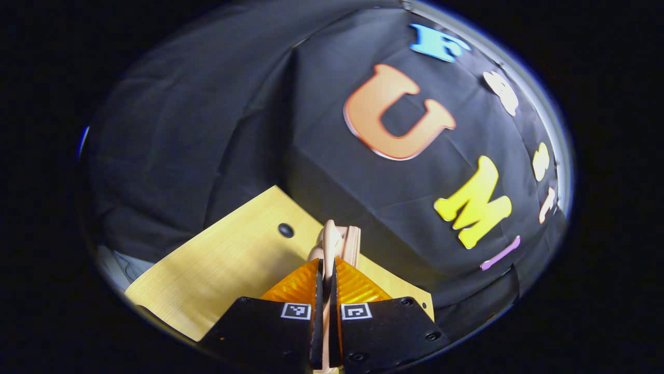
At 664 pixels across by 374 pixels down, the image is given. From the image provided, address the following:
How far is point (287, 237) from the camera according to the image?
0.405 m

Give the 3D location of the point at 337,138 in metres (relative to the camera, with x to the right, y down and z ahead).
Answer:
(0.018, -0.151, 0.422)

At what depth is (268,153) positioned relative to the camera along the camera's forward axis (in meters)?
0.480

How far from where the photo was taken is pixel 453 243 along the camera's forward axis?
46.0cm

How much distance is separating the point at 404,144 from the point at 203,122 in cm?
56.6

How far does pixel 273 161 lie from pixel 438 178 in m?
0.509

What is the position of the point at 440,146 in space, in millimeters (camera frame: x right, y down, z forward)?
(303, -135, 373)

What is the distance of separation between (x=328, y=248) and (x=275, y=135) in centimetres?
43.3

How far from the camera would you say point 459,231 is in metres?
0.440

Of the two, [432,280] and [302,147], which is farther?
[432,280]

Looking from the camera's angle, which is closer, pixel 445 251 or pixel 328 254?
pixel 328 254

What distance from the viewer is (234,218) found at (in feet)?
1.067

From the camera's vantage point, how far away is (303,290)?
8.0 cm

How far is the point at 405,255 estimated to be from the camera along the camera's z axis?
514mm

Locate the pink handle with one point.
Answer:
(337, 241)

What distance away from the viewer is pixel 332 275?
103 millimetres

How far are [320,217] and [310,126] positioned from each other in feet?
1.052

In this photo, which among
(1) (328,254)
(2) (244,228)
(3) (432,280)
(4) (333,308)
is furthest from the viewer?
(3) (432,280)
